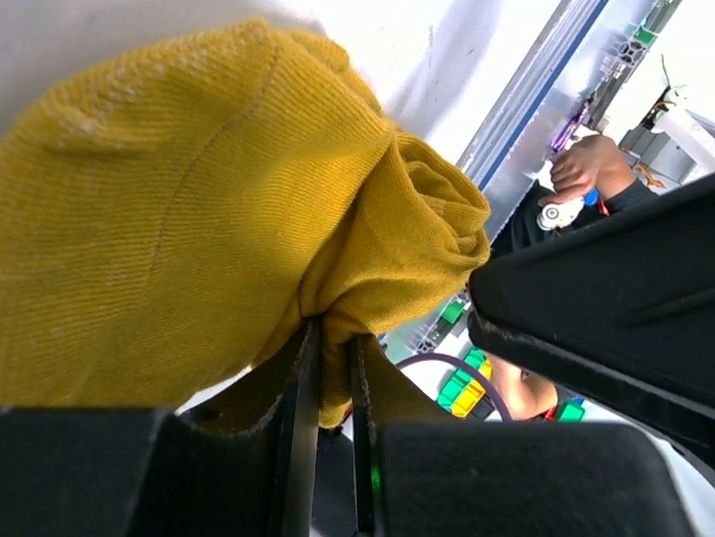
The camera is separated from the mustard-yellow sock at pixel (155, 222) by 2.7 in.
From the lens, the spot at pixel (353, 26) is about 3.6 in away.
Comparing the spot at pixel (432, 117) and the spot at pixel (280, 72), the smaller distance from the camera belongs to the spot at pixel (280, 72).
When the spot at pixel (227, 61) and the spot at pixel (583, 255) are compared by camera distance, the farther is the spot at pixel (583, 255).
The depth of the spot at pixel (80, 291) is 2.5 in.
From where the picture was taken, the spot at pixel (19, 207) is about 2.1 in away.
